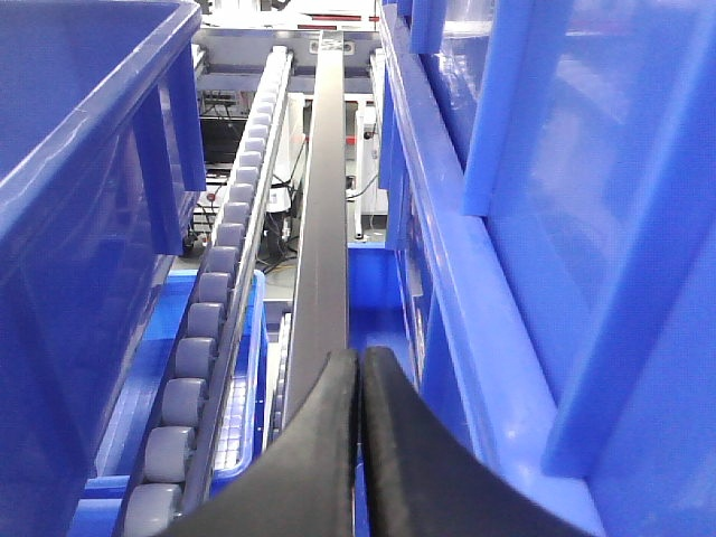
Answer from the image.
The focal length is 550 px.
depth of the metal rail @ (326, 201)
Answer:
20.0 inches
How far away does point (215, 374) sit from the point where this was shot?
Answer:
14.9 inches
How far away from the viewer does point (672, 471) sit?
Answer:
4.7 inches
